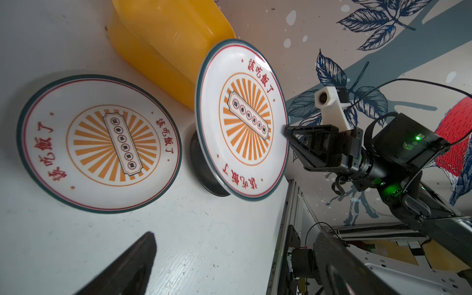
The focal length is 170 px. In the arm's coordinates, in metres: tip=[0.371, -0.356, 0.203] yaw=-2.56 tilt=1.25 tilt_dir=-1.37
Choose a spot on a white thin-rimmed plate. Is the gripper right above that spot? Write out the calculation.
White thin-rimmed plate: pixel (240, 102)
Spot straight below the gripper: (114, 255)
Error right in the picture: about 0.028 m
Error up in the picture: about 0.141 m
Picture right, in the arm's axes = (cos(yaw), sin(yaw)) = (cos(-2.56), sin(-2.56)) = (-0.836, -0.549)
Picture up, in the arm's axes = (-sin(yaw), cos(yaw)) = (0.549, -0.836)
Move = error right * picture right + error up * picture up = 0.028 * (-0.836, -0.549) + 0.141 * (0.549, -0.836) = (0.054, -0.133) m
Target = tip + move = (0.371, -0.356) + (0.054, -0.133) = (0.425, -0.489) m
Distance to move = sqrt(0.054^2 + (-0.133)^2) = 0.144 m
Lined up (within 0.02 m)? 0.144 >= 0.02, so no
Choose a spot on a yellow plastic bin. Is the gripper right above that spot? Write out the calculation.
Yellow plastic bin: pixel (163, 34)
Spot straight below the gripper: (114, 255)
Error right in the picture: about -0.056 m (as if seen from straight overhead; perspective puts the point's pixel right of the landing spot)
Error up in the picture: about 0.388 m
Picture right, in the arm's axes = (cos(yaw), sin(yaw)) = (cos(-2.56), sin(-2.56)) = (-0.836, -0.549)
Picture up, in the arm's axes = (-sin(yaw), cos(yaw)) = (0.549, -0.836)
Move = error right * picture right + error up * picture up = -0.056 * (-0.836, -0.549) + 0.388 * (0.549, -0.836) = (0.260, -0.294) m
Target = tip + move = (0.371, -0.356) + (0.260, -0.294) = (0.631, -0.650) m
Distance to move = sqrt(0.260^2 + (-0.294)^2) = 0.392 m
Lined up (within 0.02 m)? 0.392 >= 0.02, so no
